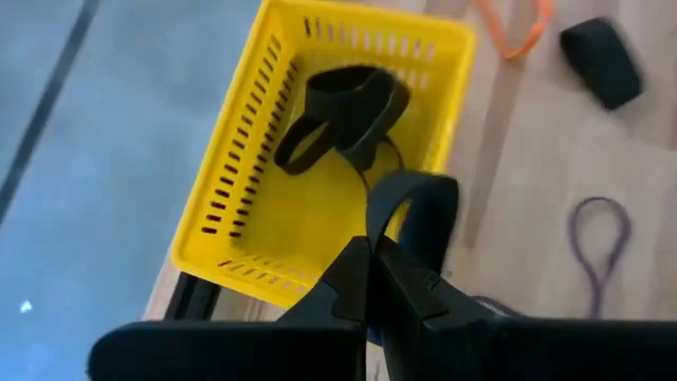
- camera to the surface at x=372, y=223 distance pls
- 10.6 cm
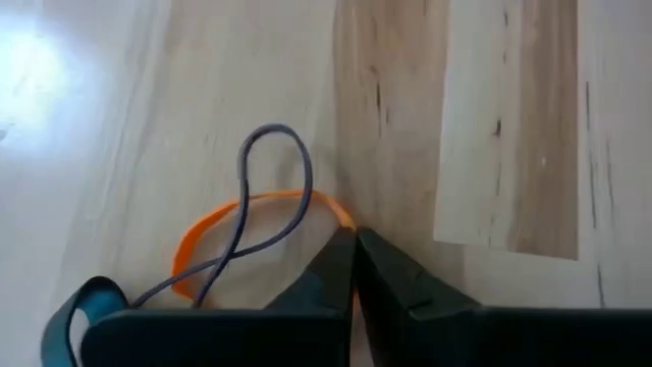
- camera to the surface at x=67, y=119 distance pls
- 12.2 cm
